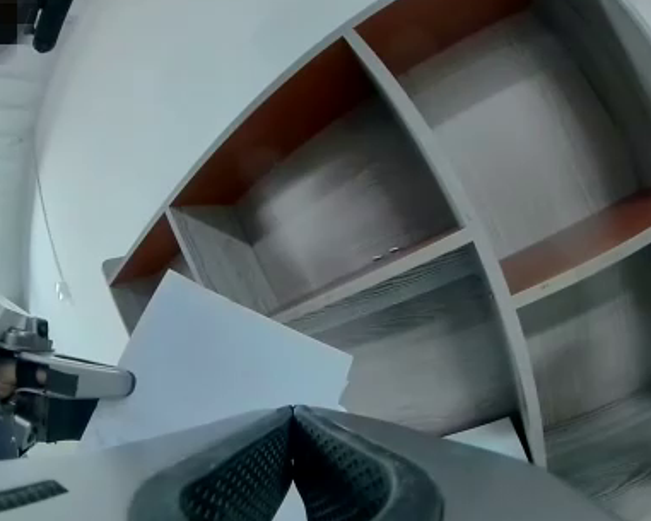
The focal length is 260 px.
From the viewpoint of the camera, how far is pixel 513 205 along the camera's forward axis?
0.288 meters

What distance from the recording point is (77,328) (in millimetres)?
1015

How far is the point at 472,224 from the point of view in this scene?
0.194 m

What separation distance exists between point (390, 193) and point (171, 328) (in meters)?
0.304

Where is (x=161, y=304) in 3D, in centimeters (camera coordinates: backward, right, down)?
(-21.7, -15.7, 4.1)

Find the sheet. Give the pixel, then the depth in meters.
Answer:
(211, 356), 0.199 meters

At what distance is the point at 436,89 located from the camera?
29.7 centimetres

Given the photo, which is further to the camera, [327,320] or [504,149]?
[327,320]

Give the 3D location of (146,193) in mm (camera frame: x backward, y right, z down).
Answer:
(-561, -450, -179)

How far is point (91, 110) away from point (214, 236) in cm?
89.2

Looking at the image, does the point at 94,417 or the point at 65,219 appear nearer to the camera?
the point at 94,417

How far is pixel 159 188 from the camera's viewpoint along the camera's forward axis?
535mm

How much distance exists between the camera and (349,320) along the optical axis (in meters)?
0.381

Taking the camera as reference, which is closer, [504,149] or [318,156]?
[504,149]

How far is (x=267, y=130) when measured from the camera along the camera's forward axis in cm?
30.0

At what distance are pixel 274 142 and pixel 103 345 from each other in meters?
1.184

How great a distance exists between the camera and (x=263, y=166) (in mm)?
383

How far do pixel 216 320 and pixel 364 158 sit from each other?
0.918ft
